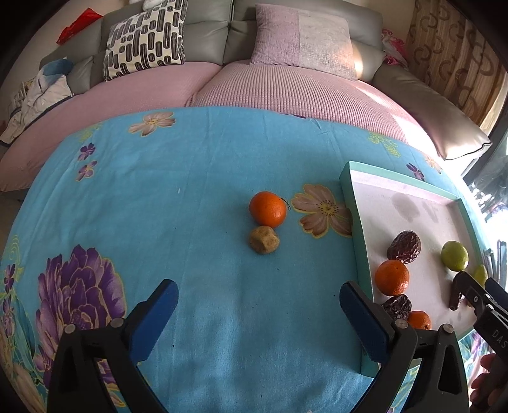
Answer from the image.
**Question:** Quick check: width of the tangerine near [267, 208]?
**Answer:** 3.5 cm.

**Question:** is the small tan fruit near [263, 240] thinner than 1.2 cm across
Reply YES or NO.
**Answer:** NO.

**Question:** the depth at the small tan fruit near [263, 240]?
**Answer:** 16.2 cm.

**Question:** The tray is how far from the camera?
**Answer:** 21.7 cm.

